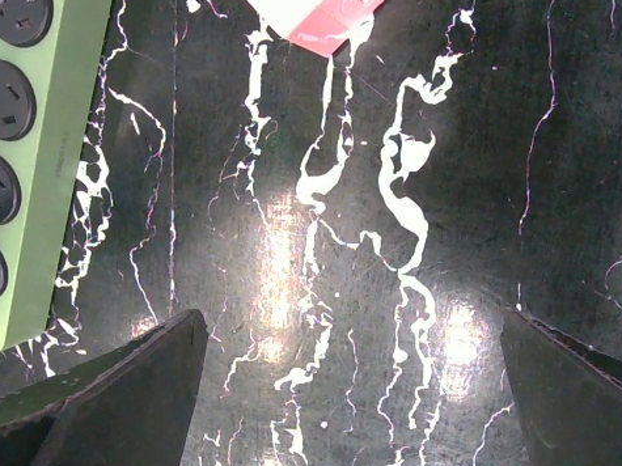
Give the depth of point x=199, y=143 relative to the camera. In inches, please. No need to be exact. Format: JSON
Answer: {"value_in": 10}
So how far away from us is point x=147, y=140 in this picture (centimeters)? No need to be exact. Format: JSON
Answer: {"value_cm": 27}
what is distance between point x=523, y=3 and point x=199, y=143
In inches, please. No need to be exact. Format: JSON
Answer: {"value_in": 6}
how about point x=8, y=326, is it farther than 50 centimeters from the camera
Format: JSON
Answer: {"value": false}
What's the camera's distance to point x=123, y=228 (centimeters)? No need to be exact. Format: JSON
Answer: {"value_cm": 29}
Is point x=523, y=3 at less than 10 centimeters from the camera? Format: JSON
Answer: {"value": false}
